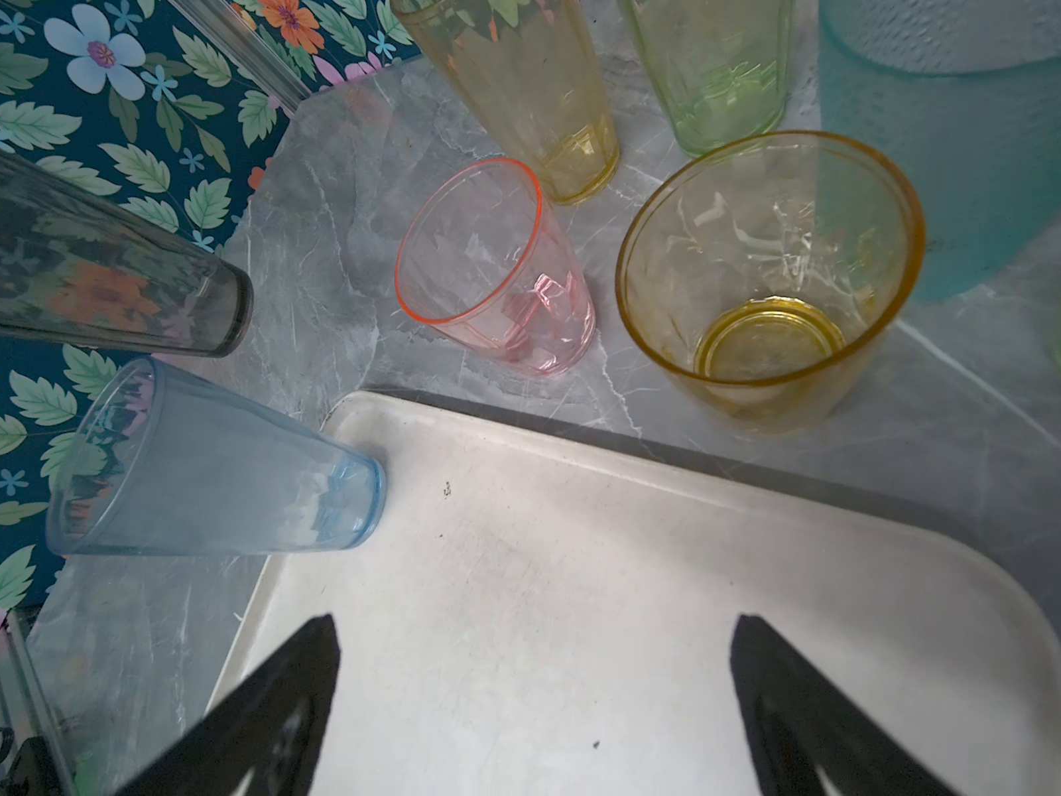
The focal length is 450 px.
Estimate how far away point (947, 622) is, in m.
0.15
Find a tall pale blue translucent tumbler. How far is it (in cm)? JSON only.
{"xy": [189, 471], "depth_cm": 19.4}
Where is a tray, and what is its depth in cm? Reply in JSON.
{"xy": [548, 587], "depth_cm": 22.2}
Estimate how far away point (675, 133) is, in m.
0.26
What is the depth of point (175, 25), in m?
0.58
